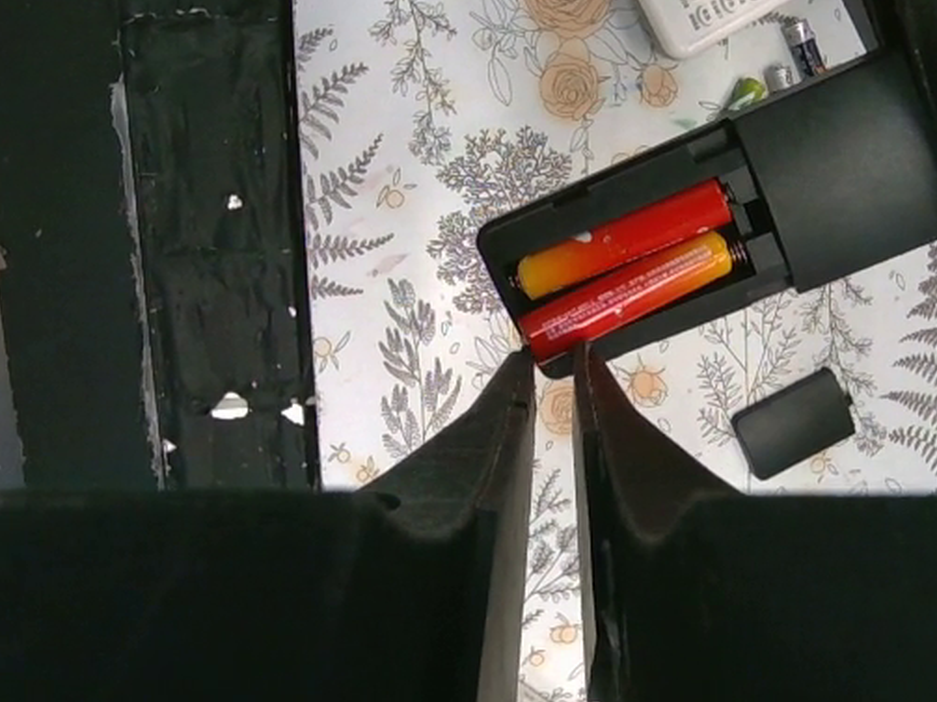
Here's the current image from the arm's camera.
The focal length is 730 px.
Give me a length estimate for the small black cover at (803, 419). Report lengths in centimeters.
approx. 5.9 centimeters
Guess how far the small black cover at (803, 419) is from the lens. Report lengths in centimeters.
approx. 35.9 centimeters
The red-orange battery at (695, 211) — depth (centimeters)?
approx. 13.8 centimeters
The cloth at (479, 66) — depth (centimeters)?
approx. 31.2 centimeters
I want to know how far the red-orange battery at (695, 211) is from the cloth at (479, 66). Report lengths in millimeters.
approx. 199 millimeters
